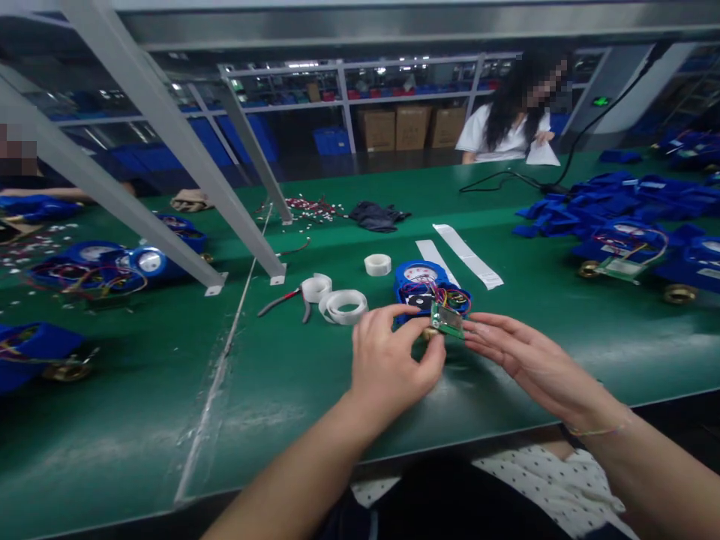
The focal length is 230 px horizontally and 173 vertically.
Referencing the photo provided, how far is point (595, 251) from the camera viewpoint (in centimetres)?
44.0

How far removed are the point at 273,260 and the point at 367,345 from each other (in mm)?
373

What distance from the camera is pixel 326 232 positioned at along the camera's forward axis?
70.7 centimetres

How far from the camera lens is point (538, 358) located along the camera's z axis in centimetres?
21.1

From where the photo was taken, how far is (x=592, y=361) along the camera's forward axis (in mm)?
321

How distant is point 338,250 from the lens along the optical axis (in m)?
0.630

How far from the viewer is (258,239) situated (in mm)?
469

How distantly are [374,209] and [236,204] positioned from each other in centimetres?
39.5

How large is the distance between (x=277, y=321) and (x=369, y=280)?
22.4 cm

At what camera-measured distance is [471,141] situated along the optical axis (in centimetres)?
121.8

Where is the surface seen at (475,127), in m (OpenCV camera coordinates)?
(0.601, -0.975, 1.181)

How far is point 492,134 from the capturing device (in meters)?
1.169

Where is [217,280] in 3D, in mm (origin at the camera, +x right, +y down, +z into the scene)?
(-327, 32, 569)

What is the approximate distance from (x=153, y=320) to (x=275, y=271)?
264mm

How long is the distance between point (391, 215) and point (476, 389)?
1.907 feet

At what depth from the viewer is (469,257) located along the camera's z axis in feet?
1.783

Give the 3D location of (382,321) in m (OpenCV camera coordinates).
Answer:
(0.026, 0.076, 0.255)

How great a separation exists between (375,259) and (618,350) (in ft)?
1.514
